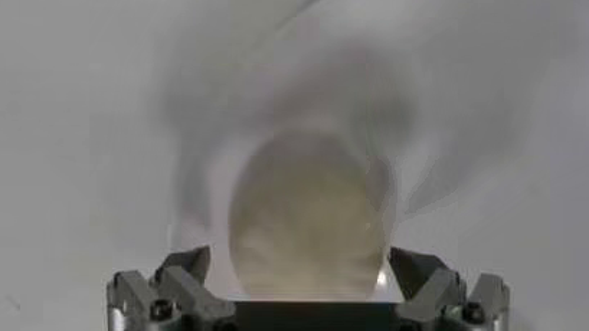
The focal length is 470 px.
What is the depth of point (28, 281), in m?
0.272
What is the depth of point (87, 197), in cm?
26.9
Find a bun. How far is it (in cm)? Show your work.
Location: (310, 223)
Endpoints: (228, 215), (393, 215)
Apparent size = 393 - 228 = 165 px
Physical size ≈ 9.0 cm
Depth = focal length * physical size / apparent size = 470 * 9.0 / 165 = 25.6 cm
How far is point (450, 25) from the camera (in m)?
0.241
